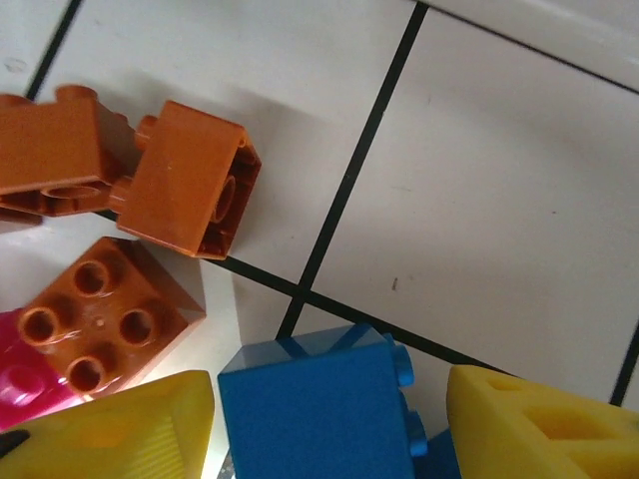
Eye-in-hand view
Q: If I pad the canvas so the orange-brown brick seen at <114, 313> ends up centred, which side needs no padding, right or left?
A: Right
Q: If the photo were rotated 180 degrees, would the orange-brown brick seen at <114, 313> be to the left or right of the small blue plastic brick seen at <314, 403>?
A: Right
